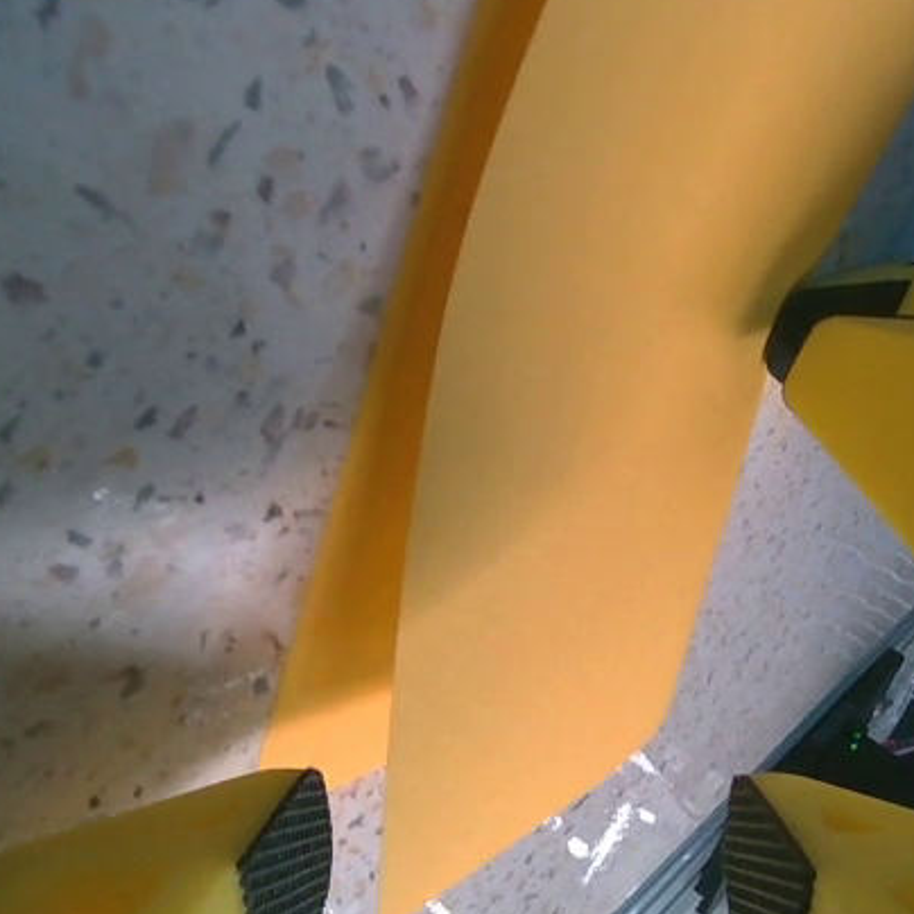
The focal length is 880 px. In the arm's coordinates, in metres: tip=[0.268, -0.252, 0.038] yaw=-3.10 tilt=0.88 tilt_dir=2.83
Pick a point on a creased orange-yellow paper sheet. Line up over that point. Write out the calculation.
Creased orange-yellow paper sheet: pixel (697, 116)
Spot straight below the gripper: (349, 665)
Error right in the image ≈ 0.061 m
Error up in the image ≈ 0.050 m
Image right, in the arm's axes = (cos(yaw), sin(yaw)) = (cos(-3.10), sin(-3.10)) = (-0.999, -0.042)
Image up, in the arm's axes = (-sin(yaw), cos(yaw)) = (0.042, -0.999)
Move = error right * image right + error up * image up = 0.061 * (-0.999, -0.042) + 0.050 * (0.042, -0.999) = (-0.059, -0.053) m
Goal = tip + move = (0.268, -0.252) + (-0.059, -0.053) = (0.209, -0.305) m
Length of the move = sqrt((-0.059)^2 + (-0.053)^2) = 0.079 m
Lined up to begin with (within 0.02 m)? 0.079 >= 0.02, so no
